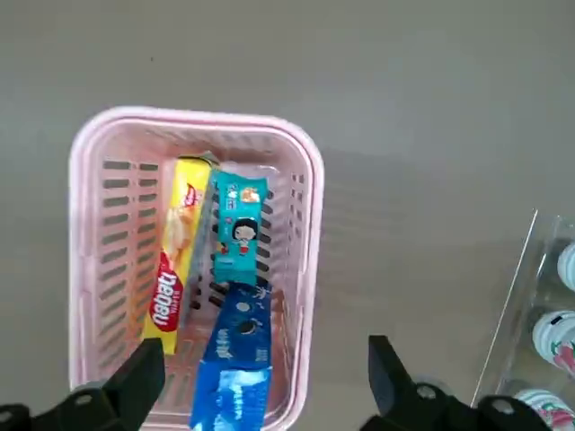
the yellow packet seen at (173, 280) camera depth = 0.34 meters
the blue packet seen at (234, 365)-to-teal packet seen at (238, 228) depth gap = 0.13 meters
deeper object, the point at (315, 58) vs the pink basket seen at (305, 234) = the point at (315, 58)
distance camera to the point at (298, 376) = 0.30 meters
lens-to-point at (234, 184) distance = 0.39 meters
the point at (87, 270) vs the point at (25, 385) farther = the point at (25, 385)
distance the teal packet seen at (238, 228) to the point at (561, 233) = 0.40 meters
the point at (388, 145) depth = 0.42 meters
